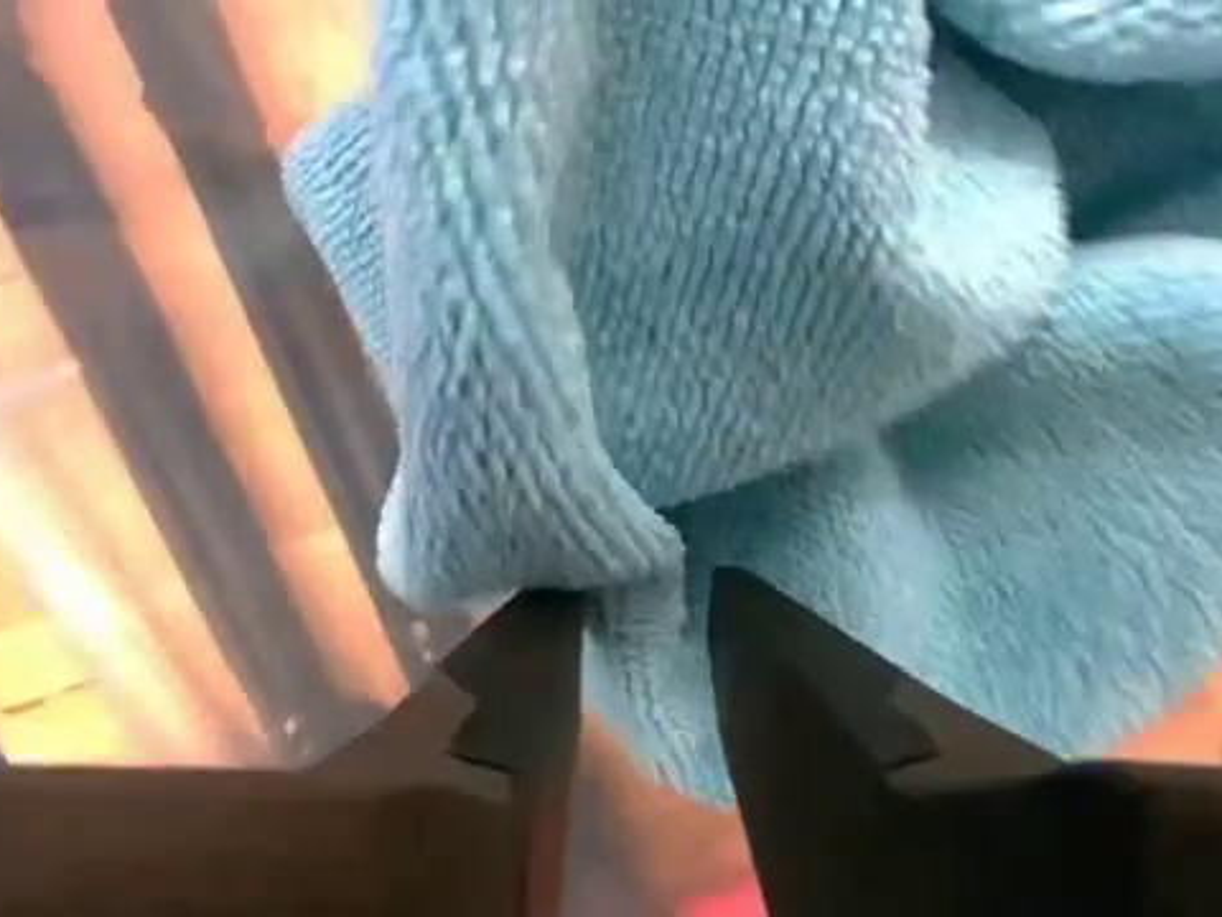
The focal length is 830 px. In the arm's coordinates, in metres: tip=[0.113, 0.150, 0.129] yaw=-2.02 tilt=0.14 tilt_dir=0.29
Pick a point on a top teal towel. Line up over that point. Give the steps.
Top teal towel: pixel (520, 520)
Where the gripper would land: (654, 609)
Offset right in the image: about -0.015 m
Offset up in the image: about 0.016 m
Image right, in the arm's axes = (cos(yaw), sin(yaw)) = (cos(-2.02), sin(-2.02)) = (-0.434, -0.901)
Image up, in the arm's axes = (-sin(yaw), cos(yaw)) = (0.901, -0.434)
Move = offset right * image right + offset up * image up = -0.015 * (-0.434, -0.901) + 0.016 * (0.901, -0.434) = (0.021, 0.007) m
Goal = tip + move = (0.113, 0.150) + (0.021, 0.007) = (0.134, 0.157) m
Distance to move = sqrt(0.021^2 + 0.007^2) = 0.022 m
Lined up before the move (within 0.02 m)? 0.022 >= 0.02, so no
